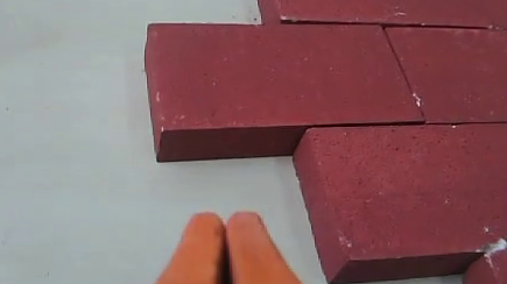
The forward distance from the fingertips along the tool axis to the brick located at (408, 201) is 0.301 meters.
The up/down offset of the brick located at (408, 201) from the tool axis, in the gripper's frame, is 0.161 meters down.
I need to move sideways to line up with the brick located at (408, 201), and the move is 0.149 meters right.
